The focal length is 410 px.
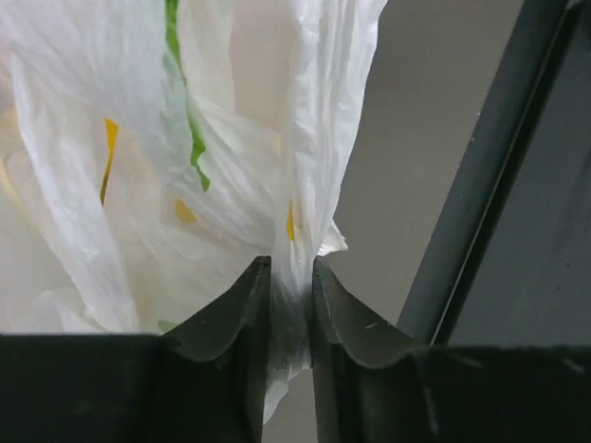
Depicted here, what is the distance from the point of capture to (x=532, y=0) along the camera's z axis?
0.282m

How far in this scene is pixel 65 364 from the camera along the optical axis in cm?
3.3

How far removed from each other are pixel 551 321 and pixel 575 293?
0.028 m

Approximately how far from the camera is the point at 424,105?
0.937 ft

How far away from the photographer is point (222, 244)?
0.176 metres

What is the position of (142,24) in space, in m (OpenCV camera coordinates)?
(-0.065, -0.084, 0.171)

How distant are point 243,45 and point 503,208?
0.221 meters

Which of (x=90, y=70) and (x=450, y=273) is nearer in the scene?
(x=90, y=70)

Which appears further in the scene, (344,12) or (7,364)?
(344,12)

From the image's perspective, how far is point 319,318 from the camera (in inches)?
3.65

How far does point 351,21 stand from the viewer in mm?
141

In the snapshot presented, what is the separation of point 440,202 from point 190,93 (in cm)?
19.7

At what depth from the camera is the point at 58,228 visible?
6.74 inches

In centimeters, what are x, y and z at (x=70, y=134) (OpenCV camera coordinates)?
(-9.8, -3.8, 17.5)

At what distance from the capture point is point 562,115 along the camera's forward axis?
291 millimetres

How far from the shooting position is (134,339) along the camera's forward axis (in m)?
0.035

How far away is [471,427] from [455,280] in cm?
30.1

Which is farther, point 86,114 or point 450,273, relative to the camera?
point 450,273

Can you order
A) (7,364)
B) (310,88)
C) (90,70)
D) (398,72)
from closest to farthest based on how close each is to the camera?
(7,364)
(310,88)
(90,70)
(398,72)

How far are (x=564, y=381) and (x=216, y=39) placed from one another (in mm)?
183

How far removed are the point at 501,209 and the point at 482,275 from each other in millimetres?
50

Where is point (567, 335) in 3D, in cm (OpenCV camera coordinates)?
(20.6, 8.6, 31.6)

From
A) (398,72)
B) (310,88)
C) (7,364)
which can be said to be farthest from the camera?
(398,72)
